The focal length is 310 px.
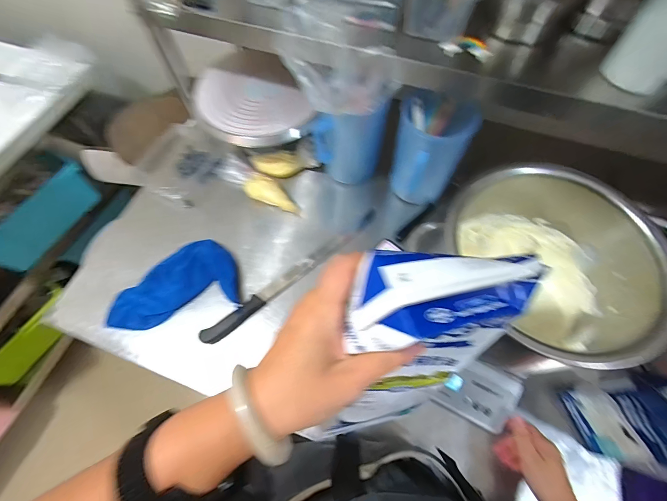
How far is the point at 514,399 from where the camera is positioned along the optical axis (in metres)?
0.481

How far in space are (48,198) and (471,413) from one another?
1.300m

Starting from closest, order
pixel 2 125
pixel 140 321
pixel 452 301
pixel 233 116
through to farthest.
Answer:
pixel 452 301 < pixel 140 321 < pixel 233 116 < pixel 2 125

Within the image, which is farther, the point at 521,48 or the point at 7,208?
the point at 7,208

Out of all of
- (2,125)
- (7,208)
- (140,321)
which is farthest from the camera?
(7,208)

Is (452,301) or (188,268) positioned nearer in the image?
(452,301)

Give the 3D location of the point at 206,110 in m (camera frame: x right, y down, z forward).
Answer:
(-0.267, -0.294, 0.659)

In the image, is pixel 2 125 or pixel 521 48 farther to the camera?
pixel 2 125

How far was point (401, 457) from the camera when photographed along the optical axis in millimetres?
370

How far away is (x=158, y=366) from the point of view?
0.564 m

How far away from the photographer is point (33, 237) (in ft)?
3.302

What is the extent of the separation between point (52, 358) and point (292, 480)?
4.352ft

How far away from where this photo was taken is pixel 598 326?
376 millimetres

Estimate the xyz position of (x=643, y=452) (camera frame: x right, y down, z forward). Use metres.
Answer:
(0.421, 0.274, 0.425)

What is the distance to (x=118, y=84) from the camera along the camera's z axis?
3.940 ft

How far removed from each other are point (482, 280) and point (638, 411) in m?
0.421

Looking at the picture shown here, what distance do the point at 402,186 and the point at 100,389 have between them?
1500mm

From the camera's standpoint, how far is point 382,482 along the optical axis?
0.346 m

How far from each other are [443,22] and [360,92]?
0.155 m

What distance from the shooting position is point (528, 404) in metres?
0.593

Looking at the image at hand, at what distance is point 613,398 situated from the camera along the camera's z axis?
0.445 meters

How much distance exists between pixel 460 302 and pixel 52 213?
1.300m

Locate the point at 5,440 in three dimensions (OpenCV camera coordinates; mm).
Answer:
(-1189, 687, 1132)
